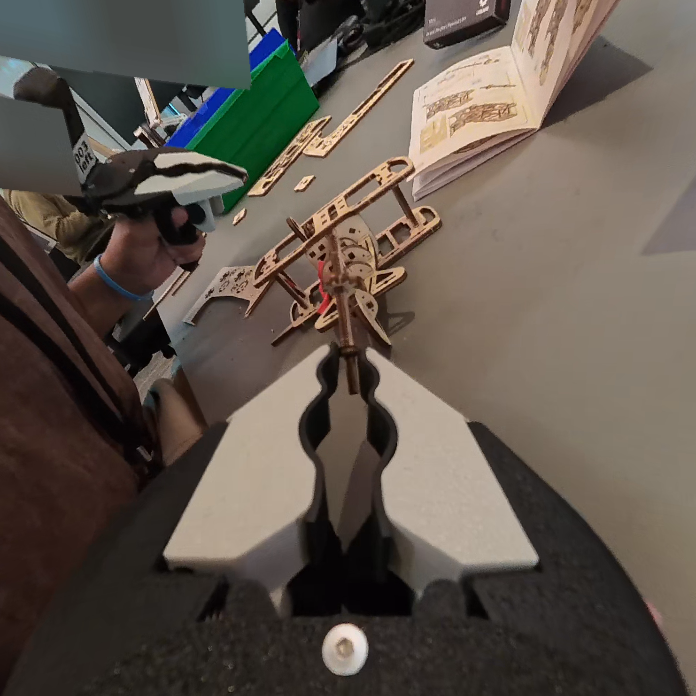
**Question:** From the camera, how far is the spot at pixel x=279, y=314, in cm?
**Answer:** 34.1cm from the camera.

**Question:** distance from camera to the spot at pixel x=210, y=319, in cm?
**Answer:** I'd say 44.6cm.

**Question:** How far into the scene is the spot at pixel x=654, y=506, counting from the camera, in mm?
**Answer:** That's 105mm.

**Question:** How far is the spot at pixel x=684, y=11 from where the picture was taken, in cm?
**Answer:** Roughly 24.1cm from the viewpoint.

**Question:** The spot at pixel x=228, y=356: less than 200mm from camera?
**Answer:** no

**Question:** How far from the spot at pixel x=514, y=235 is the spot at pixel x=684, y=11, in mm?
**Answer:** Just about 171mm.

